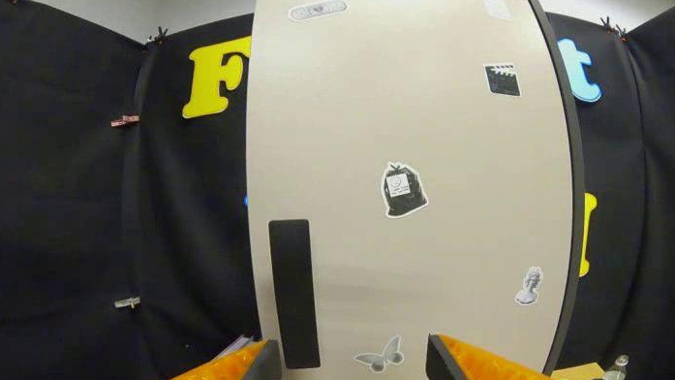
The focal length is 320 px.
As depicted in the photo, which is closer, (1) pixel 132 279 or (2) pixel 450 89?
(2) pixel 450 89

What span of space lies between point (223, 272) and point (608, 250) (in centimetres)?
118.5

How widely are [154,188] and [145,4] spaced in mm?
899

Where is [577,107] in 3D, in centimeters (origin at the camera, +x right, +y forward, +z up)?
(73.5, 74.6, 31.2)

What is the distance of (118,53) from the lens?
0.797 meters

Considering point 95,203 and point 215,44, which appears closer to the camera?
point 95,203

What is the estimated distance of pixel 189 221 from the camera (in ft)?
2.726

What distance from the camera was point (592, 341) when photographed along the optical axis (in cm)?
70.7

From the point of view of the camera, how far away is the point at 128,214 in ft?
2.660

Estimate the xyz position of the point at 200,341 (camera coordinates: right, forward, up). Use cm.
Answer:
(-41.6, 78.4, -50.9)

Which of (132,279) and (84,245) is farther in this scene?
(132,279)

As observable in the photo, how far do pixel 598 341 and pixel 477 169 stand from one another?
3.545ft

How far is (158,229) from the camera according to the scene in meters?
0.833

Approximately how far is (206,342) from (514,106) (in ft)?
3.219

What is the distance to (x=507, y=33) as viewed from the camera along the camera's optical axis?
29.4 cm

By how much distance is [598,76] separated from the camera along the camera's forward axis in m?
0.724

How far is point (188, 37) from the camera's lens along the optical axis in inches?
35.07
